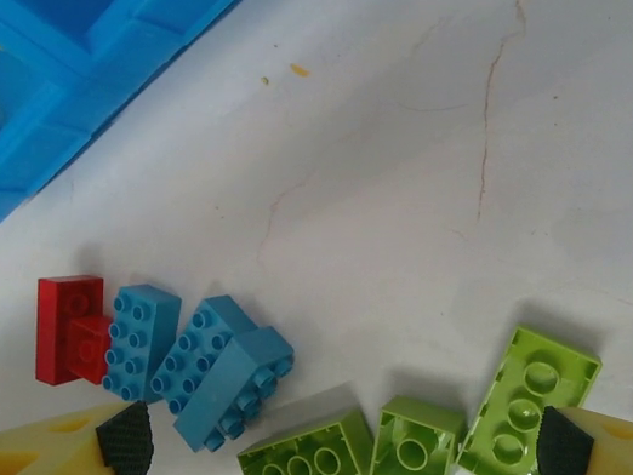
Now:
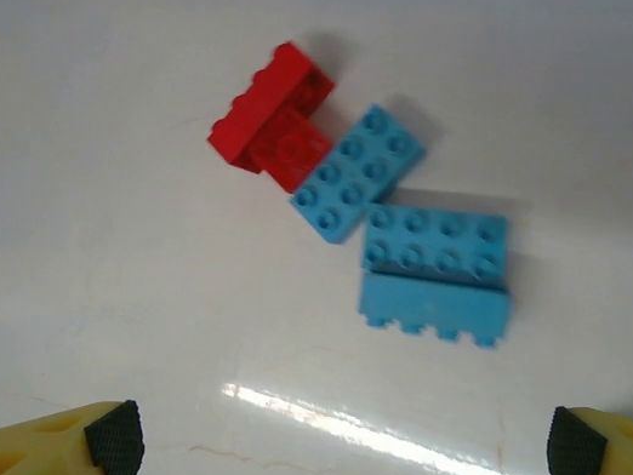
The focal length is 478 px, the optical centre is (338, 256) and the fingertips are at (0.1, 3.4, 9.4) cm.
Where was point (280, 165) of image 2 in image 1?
[86, 366]
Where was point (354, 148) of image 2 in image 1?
[119, 328]
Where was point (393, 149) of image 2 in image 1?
[139, 317]
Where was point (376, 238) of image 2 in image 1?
[170, 395]
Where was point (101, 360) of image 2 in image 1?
out of view
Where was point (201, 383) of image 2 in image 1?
out of view
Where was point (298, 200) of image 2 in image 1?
[105, 386]
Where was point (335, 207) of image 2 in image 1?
[129, 380]
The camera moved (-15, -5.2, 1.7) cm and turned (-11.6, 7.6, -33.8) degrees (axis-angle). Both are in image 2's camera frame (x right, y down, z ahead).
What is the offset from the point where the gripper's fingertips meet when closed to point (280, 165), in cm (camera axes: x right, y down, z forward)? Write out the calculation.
Same point in image 1: (86, 366)
Lens distortion: small
Corrected for the turn = (86, 366) rotated by (11.6, -7.6, 33.8) degrees = (7, 86)
Parallax in x = 7 - 280 = -273 px
Pixels from centre = 7 - 338 = -331 px
Depth = (focal length · move right - pixels from centre · move ahead) / parallax = (478 · (-15) - (-331) · 1.7) / (-273) = (-7170 - (-562.7)) / (-273) = -6607.3 / (-273) = 24.2 cm
Right of the camera = (x - centre x) · depth / focal length = (280 - 338) · 24.2 / 478 = -2.9 cm
Down from the camera = (y - centre y) · depth / focal length = (165 - 256) · 24.2 / 478 = -4.6 cm
Offset = (right, down, depth) - fingertips = (-2.9, -4.6, 24.2) - (0.1, 3.4, 9.4) = (-3.0, -8.0, 14.8) cm
Between the fingers? no
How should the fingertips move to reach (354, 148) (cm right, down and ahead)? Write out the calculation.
Same point in image 1: (119, 328)
Lens distortion: small
Corrected for the turn = (119, 328) rotated by (11.6, -7.6, 33.8) degrees = (61, 72)
Parallax in x = 61 - 354 = -293 px
Pixels from centre = 61 - 338 = -277 px
Depth = (focal length · move right - pixels from centre · move ahead) / parallax = (478 · (-15) - (-277) · 1.7) / (-293) = (-7170 - (-470.9)) / (-293) = -6699.1 / (-293) = 22.9 cm
Right of the camera = (x - centre x) · depth / focal length = (354 - 338) · 22.9 / 478 = 0.8 cm
Down from the camera = (y - centre y) · depth / focal length = (148 - 256) · 22.9 / 478 = -5.2 cm
Offset = (right, down, depth) - fingertips = (0.8, -5.2, 22.9) - (0.1, 3.4, 9.4) = (0.7, -8.6, 13.5) cm
Between the fingers? no
